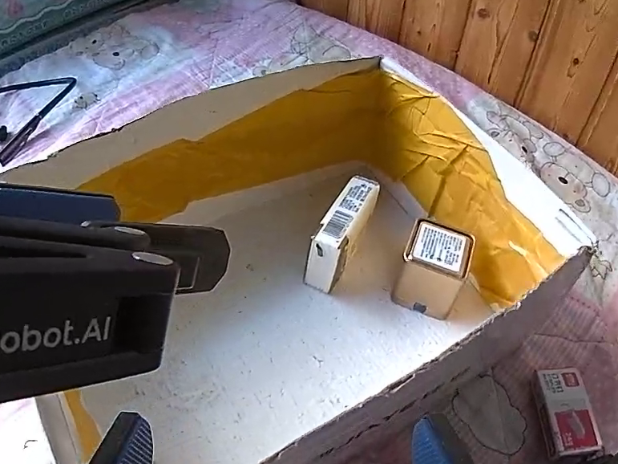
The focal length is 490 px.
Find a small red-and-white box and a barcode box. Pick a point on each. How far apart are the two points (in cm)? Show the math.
Small red-and-white box: at (563, 405), depth ≈ 29.6 cm
Barcode box: at (345, 221), depth ≈ 33.6 cm
Difference in the image plane ≈ 19.8 cm
Depth difference = 33.6 − 29.6 = 4.0 cm
Straight-line distance = √(difference in the image plane² + depth difference²) = √(19.8² + 4.0²) = 20.2 cm
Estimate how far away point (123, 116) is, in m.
0.49
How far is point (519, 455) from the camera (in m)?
0.29
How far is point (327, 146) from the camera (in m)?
0.41
